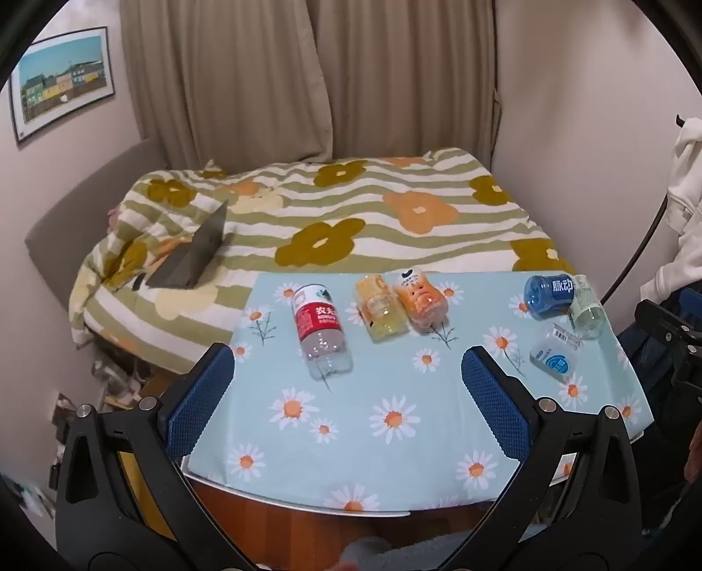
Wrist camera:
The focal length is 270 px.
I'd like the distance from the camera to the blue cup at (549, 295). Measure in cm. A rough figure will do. 36 centimetres
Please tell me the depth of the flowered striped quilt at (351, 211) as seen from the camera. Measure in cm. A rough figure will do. 97 centimetres
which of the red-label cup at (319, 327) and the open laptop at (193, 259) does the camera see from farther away The open laptop
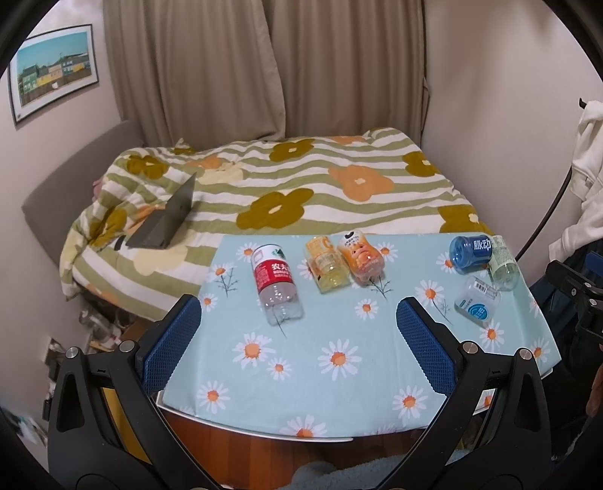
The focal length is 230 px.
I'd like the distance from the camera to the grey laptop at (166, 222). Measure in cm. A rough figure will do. 73 centimetres
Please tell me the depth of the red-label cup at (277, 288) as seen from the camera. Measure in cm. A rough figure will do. 35 centimetres
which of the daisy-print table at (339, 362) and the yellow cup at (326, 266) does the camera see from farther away The yellow cup
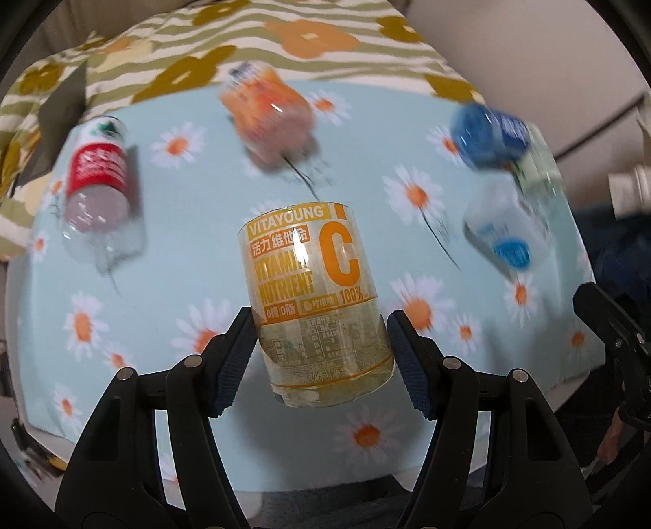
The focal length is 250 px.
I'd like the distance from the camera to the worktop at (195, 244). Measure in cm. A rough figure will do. 17 centimetres
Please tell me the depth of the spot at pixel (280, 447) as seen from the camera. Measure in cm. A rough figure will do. 14 centimetres
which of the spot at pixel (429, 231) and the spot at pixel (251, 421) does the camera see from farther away The spot at pixel (429, 231)
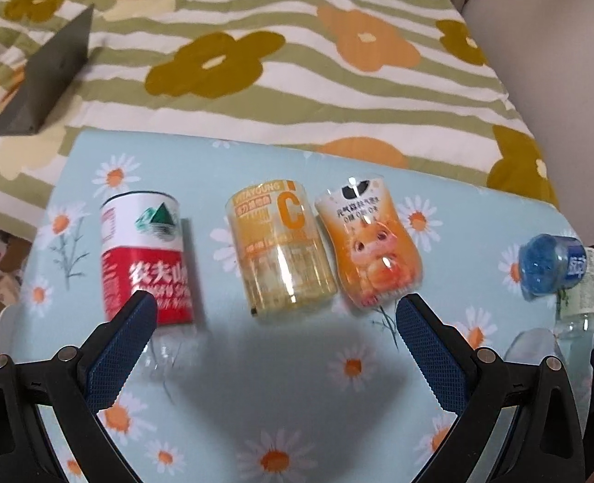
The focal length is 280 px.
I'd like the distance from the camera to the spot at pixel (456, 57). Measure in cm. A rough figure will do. 61 centimetres
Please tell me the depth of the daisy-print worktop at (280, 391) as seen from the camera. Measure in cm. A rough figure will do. 20 centimetres
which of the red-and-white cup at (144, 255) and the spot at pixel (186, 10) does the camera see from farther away The spot at pixel (186, 10)
